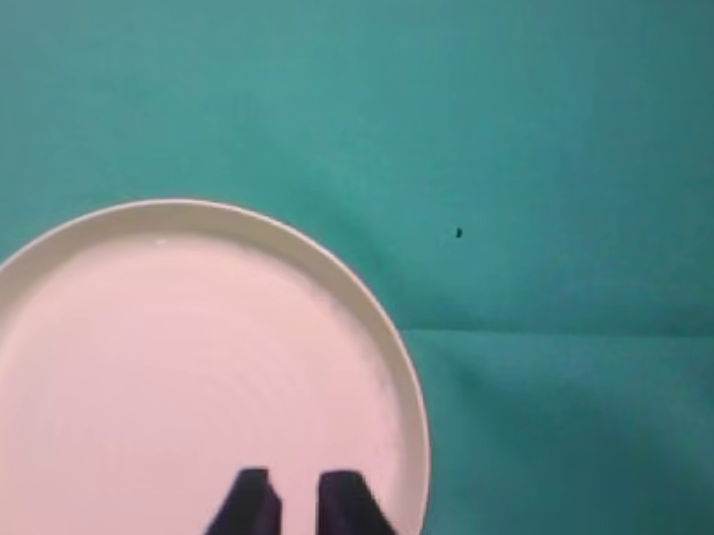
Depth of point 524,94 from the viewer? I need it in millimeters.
369 mm
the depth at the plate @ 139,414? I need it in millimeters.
350 mm
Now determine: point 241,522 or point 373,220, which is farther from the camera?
point 373,220
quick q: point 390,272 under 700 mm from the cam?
yes
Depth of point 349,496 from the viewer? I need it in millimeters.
104 mm
